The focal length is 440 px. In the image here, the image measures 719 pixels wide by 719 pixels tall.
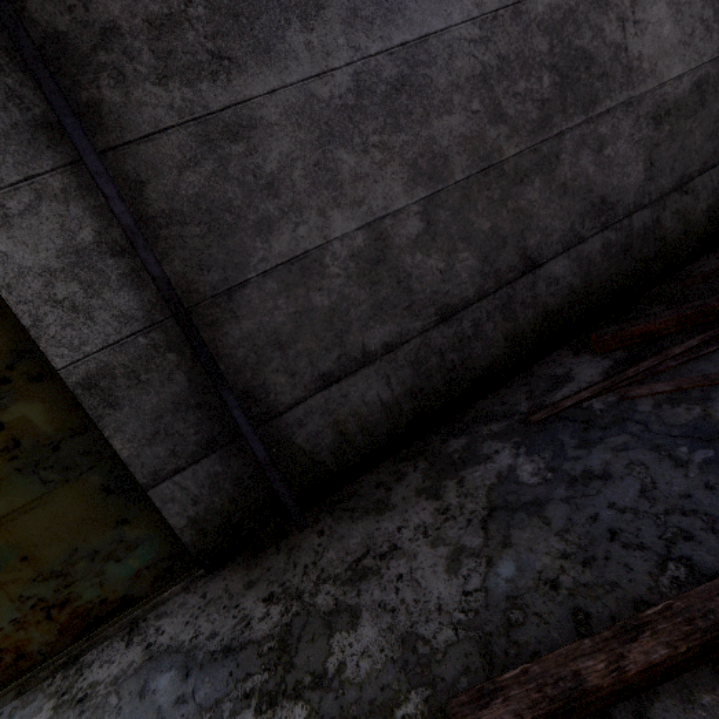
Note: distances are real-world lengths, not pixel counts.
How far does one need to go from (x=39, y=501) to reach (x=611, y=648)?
4551mm

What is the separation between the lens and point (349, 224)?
14.2ft

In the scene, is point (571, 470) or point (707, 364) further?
point (707, 364)

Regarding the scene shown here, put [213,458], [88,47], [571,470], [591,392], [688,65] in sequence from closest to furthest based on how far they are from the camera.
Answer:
[88,47] → [571,470] → [213,458] → [591,392] → [688,65]

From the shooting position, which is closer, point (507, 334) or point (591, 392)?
point (591, 392)

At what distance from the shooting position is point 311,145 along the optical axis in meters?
4.03

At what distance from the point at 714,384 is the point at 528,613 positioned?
9.60 ft

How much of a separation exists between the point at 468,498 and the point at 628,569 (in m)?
1.39

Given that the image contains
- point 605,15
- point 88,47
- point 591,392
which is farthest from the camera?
point 605,15

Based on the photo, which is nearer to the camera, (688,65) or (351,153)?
(351,153)

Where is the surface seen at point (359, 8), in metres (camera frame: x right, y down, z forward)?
(0.00, -3.11, 3.96)

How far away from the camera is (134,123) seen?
11.3ft

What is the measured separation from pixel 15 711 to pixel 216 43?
6.04m

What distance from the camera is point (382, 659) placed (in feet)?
10.1

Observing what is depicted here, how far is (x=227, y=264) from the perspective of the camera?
3946mm

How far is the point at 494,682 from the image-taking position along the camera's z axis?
8.20 ft

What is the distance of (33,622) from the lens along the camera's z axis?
4103mm

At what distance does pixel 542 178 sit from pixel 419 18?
83.8 inches

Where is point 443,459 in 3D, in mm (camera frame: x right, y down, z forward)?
(904, 1088, 4749)

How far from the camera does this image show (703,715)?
87.9 inches

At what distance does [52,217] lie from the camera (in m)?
3.36

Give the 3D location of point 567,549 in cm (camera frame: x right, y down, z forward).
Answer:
(156, 143, 331)

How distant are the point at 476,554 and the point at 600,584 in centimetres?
89
